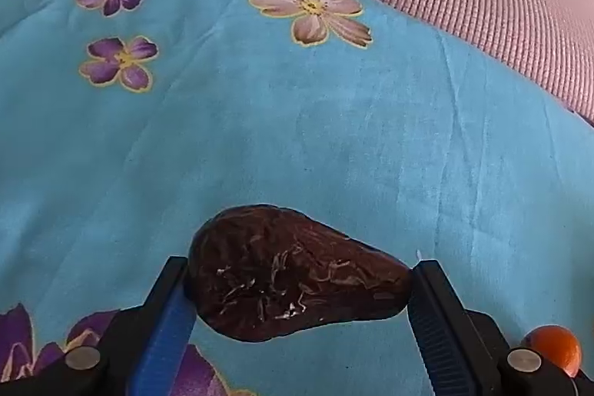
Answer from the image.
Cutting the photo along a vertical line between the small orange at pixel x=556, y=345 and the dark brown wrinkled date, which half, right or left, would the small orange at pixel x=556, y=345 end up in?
right
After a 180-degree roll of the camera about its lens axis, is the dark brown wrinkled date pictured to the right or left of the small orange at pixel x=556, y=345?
right
